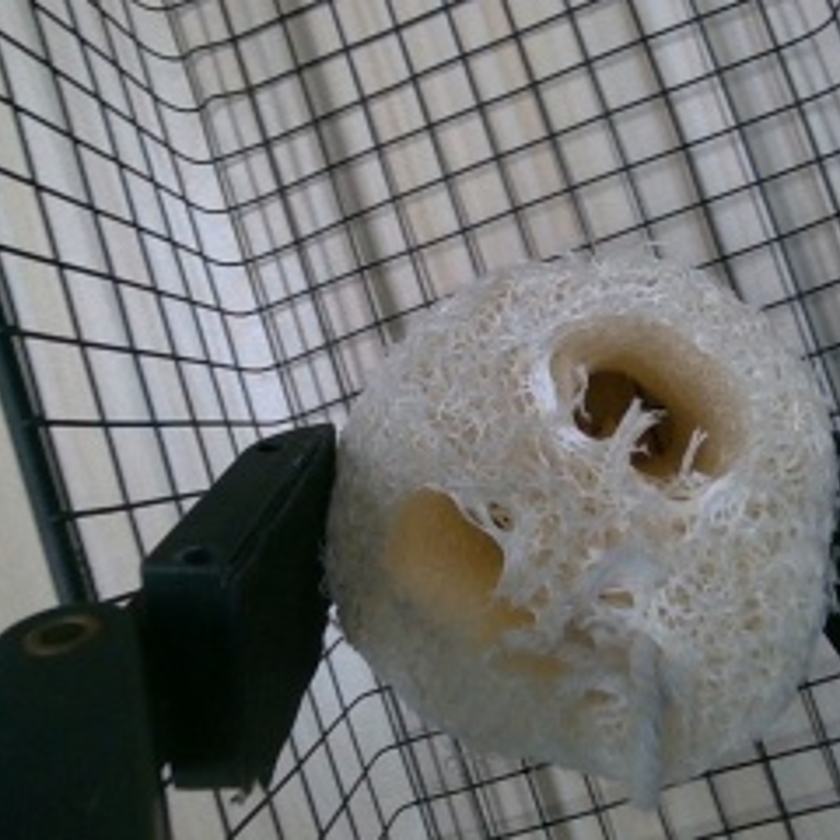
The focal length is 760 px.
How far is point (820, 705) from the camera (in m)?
0.163
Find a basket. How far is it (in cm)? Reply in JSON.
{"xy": [243, 169], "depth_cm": 18.3}
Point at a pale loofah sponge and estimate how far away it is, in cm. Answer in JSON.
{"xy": [586, 498], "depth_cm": 7.8}
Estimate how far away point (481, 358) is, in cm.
8.2
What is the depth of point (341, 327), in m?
0.179
